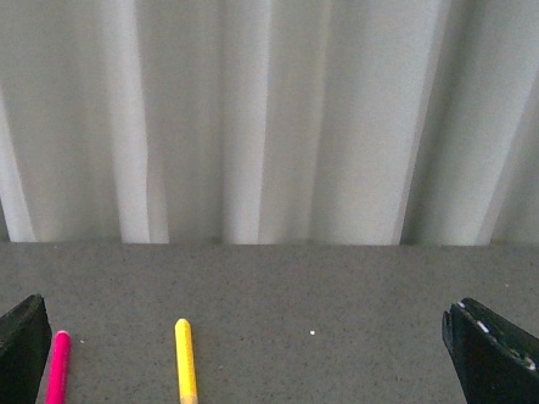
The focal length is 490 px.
**In which direction and by how much should the end effector translate sideways to align with the yellow marker located at (184,352)?
A. left: 2.4 cm
B. right: 2.4 cm**
A. left: 2.4 cm

**In which direction and by how much should the end effector translate sideways to align with the pink pen located at (62,343)?
A. right: 14.5 cm
B. left: 14.5 cm**
B. left: 14.5 cm

**depth of the yellow marker located at (184,352)
A. 46.7 cm
B. 67.6 cm
C. 32.3 cm
D. 22.3 cm**
A. 46.7 cm

